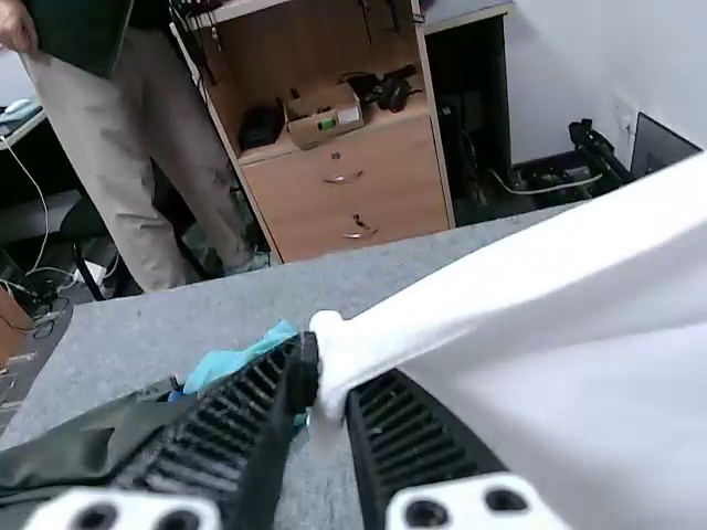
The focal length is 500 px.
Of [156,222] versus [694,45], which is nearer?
[694,45]

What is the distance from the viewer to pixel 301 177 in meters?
1.272

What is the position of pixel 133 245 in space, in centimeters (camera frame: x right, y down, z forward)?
(-51.7, -3.3, 125.7)

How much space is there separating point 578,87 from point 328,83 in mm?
667

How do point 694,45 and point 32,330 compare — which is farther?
point 32,330

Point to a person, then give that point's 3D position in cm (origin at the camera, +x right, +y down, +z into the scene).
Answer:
(122, 144), at (-49.5, -26.0, 114.4)

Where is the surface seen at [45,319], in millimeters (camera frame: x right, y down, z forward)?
(-999, 206, 1713)

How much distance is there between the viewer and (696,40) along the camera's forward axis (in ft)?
3.045

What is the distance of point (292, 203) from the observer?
1.327 meters

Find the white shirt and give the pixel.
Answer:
(554, 320)

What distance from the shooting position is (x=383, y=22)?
1.241m

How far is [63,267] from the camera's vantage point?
184.3 centimetres

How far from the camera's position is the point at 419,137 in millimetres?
1194

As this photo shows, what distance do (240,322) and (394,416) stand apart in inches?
20.98

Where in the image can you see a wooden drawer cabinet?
[343, 188]

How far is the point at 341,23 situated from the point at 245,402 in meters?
1.304

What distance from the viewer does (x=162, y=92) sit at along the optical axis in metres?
1.221

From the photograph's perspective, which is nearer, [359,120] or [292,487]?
[292,487]

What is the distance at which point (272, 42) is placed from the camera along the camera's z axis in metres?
1.292

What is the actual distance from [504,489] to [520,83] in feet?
4.794
